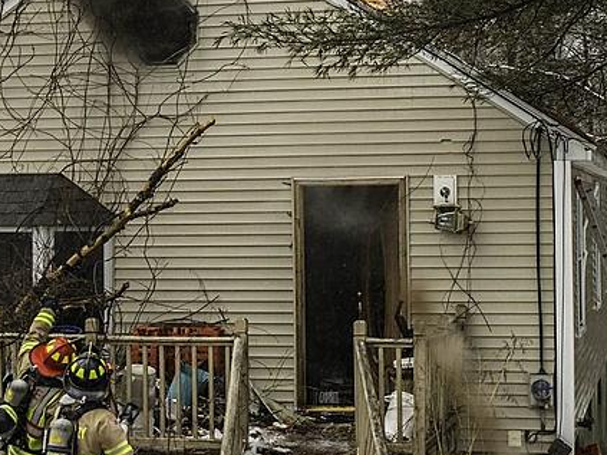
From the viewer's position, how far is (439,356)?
1177 centimetres

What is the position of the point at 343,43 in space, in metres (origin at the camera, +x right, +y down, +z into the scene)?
(0.37, -1.71, 11.05)

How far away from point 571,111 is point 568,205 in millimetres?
2713

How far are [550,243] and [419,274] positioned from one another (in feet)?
4.41

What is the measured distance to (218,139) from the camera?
12755 mm

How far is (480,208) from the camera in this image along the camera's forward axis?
481 inches

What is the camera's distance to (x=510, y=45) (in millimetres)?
12001

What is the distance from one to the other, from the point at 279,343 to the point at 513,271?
2.53 metres

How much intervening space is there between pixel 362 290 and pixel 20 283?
409cm

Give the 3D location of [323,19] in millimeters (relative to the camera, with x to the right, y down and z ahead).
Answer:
(194, -2012, 11448)

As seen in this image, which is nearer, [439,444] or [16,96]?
[439,444]

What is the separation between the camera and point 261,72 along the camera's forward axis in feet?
41.6

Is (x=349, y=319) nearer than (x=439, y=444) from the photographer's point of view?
No

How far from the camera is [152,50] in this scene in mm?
12686

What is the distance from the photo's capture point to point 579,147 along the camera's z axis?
1188 cm

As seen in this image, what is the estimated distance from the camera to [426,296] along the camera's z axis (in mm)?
12374

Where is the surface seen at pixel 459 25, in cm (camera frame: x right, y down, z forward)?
(143, -185, 1091)

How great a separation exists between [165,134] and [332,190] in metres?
2.00

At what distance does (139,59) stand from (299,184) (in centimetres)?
221

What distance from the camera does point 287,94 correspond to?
12639 mm
